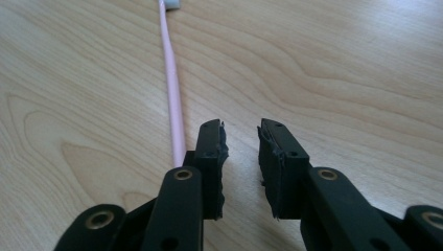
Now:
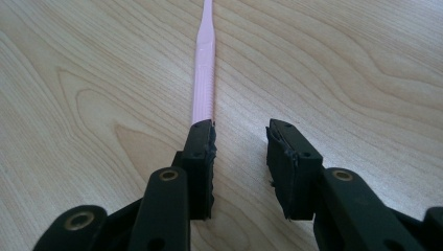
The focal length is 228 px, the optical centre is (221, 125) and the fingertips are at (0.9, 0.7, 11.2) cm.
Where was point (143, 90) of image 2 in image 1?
[91, 108]
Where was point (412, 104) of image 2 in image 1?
[333, 99]
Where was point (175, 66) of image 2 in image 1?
[122, 84]
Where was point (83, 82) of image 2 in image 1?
[32, 104]
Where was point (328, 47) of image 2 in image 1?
[260, 57]
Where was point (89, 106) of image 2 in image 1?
[36, 127]
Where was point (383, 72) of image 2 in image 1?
[308, 74]
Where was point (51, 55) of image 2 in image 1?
[3, 83]
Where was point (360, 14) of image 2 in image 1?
[287, 28]
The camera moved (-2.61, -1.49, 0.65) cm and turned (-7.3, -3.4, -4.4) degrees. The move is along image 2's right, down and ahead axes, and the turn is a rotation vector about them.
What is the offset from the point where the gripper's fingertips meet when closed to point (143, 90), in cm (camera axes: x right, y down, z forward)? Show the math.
Same point in image 1: (91, 108)
Lens distortion: small
With the camera's turn undone = (91, 108) rotated by (7.3, 3.4, 4.4) degrees = (109, 70)
Disparity in x = 109 − 143 = -34 px
Pixels from centre = 109 − 221 = -112 px
Depth = (focal length × move right − pixels from centre × move ahead) ÷ disparity = (228 × (-2.61) − (-112) × 0.65) ÷ (-34) = (-595.08 − (-72.8)) ÷ (-34) = -522.28 ÷ (-34) = 15.4 cm
Right of the camera = (x − centre x) × depth ÷ focal length = (143 − 221) × 15.4 ÷ 228 = -5.3 cm
Down from the camera = (y − centre y) × depth ÷ focal length = (90 − 125) × 15.4 ÷ 228 = -2.4 cm
From the fingertips = (right, down, depth) − fingertips = (-5.3, -2.4, 15.4) − (0.9, 0.7, 11.2) = (-6.2, -3.1, 4.2) cm
Is that point where the fingertips would close? no
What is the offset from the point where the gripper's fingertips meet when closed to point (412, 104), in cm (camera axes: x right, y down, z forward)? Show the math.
Same point in image 1: (333, 99)
Lens distortion: small
With the camera's turn undone = (333, 99) rotated by (7.3, 3.4, 4.4) degrees = (356, 77)
Disparity in x = 356 − 412 = -56 px
Pixels from centre = 356 − 221 = 135 px
Depth = (focal length × move right − pixels from centre × move ahead) ÷ disparity = (228 × (-2.61) − 135 × 0.65) ÷ (-56) = (-595.08 − 87.75) ÷ (-56) = -682.83 ÷ (-56) = 12.2 cm
Right of the camera = (x − centre x) × depth ÷ focal length = (412 − 221) × 12.2 ÷ 228 = 10.2 cm
Down from the camera = (y − centre y) × depth ÷ focal length = (104 − 125) × 12.2 ÷ 228 = -1.1 cm
From the fingertips = (right, down, depth) − fingertips = (10.2, -1.1, 12.2) − (0.9, 0.7, 11.2) = (9.3, -1.8, 1.0) cm
Is that point where the fingertips would close? no
